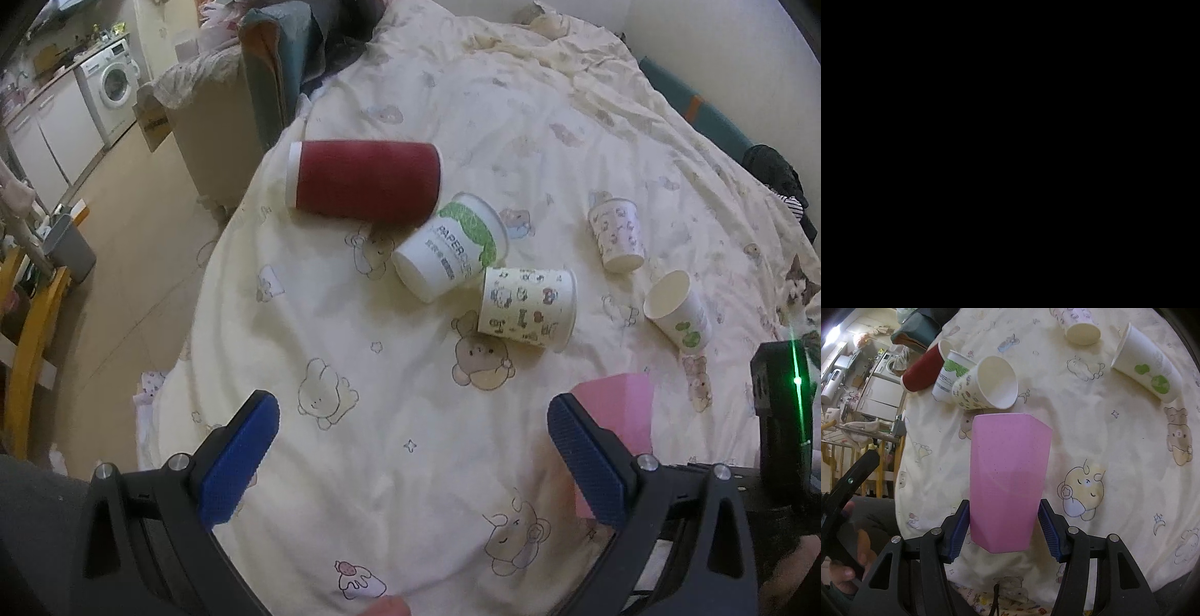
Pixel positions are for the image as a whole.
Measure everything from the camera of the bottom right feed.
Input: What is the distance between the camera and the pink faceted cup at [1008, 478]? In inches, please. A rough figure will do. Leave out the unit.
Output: 4
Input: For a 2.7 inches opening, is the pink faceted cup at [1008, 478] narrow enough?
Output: yep
